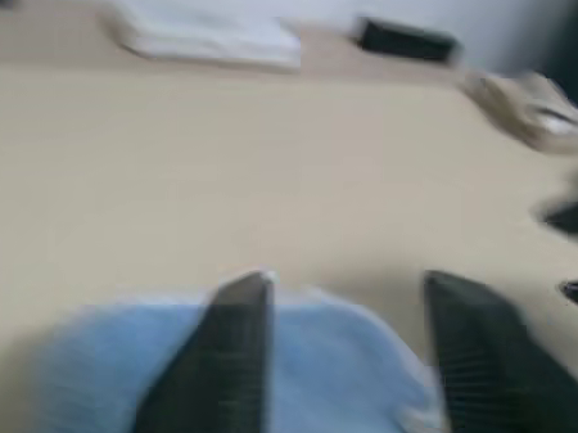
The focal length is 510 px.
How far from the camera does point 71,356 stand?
19.2 centimetres

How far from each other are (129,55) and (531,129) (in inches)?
17.84

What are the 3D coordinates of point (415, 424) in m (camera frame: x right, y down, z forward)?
(0.056, 0.092, 0.216)

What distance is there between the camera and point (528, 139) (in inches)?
23.75

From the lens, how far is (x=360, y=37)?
0.747m

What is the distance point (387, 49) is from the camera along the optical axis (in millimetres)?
757

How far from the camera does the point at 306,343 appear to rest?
23.4 centimetres

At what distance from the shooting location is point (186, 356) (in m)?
0.071

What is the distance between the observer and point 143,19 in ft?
1.638

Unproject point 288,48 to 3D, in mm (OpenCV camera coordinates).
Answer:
(0, -186, 573)

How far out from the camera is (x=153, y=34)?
496 mm

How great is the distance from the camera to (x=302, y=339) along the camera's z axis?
0.235 meters

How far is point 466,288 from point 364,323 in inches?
6.78

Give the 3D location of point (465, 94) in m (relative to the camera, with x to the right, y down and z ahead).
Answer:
(0.247, -0.170, 0.711)

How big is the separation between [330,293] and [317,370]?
59 mm
